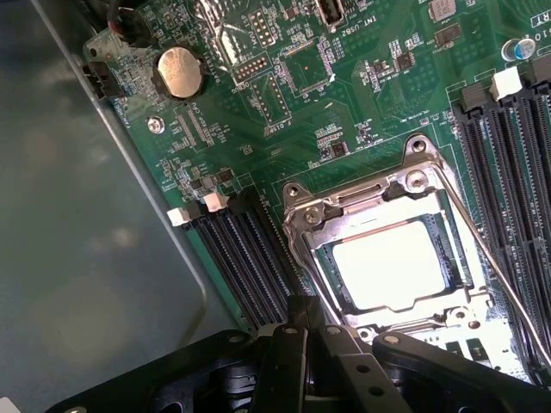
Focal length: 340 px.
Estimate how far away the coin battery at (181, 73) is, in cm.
13.3
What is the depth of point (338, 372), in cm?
8.5
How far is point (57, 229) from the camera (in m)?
0.116
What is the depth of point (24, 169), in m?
0.111
